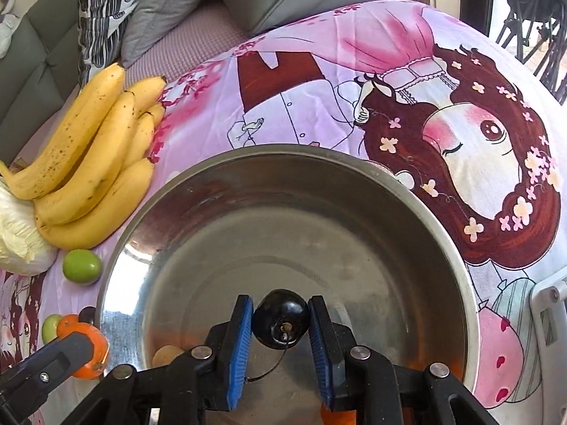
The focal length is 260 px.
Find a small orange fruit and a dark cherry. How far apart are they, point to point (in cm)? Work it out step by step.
Small orange fruit: pixel (340, 424), depth ≈ 9.6 cm
Dark cherry: pixel (280, 320), depth ≈ 11.1 cm
Gap in the image plane ≈ 5.7 cm
Depth gap = 11.1 − 9.6 = 1.5 cm
Distance = √(gap in the image plane² + depth gap²) = √(5.7² + 1.5²) = 5.9 cm
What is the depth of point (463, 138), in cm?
14.1
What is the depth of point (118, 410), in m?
0.049
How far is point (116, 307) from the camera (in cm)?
16.5
